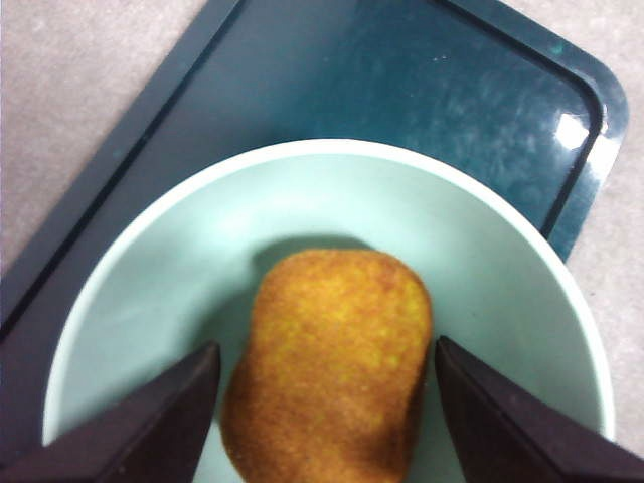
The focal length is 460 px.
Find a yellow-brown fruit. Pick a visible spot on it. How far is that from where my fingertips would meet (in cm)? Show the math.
Where the fingertips would meet: at (333, 351), depth: about 12.3 cm
Yellow-brown fruit: at (327, 373), depth: about 11.2 cm
Ahead = object depth - fingertip depth = 11.2 - 12.3 = -1.1 cm
Right of the fingertips: about -0.1 cm
Down from the fingertips: about 0.3 cm
Straight-line distance = sqrt(ahead^2 + right^2 + down^2) = sqrt((-1.1)^2 + (-0.1)^2 + 0.3^2) = 1.1 cm
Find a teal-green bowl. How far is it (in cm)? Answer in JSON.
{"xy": [503, 262], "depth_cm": 12.0}
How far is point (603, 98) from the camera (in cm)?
17.8
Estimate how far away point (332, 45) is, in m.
0.18
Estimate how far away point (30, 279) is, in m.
0.15
